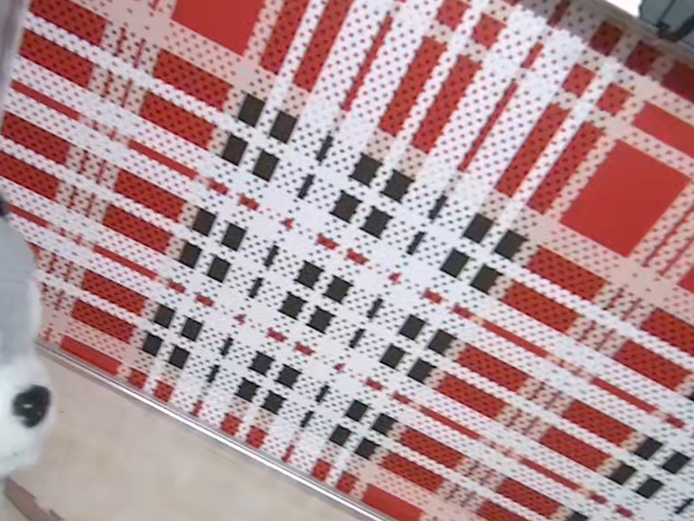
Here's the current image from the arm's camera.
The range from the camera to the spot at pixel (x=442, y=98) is 21.7 in.
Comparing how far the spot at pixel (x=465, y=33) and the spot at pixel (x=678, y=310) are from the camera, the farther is the spot at pixel (x=678, y=310).
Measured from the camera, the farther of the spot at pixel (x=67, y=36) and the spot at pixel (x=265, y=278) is the spot at pixel (x=265, y=278).
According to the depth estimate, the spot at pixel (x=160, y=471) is 19.0 in from the camera.
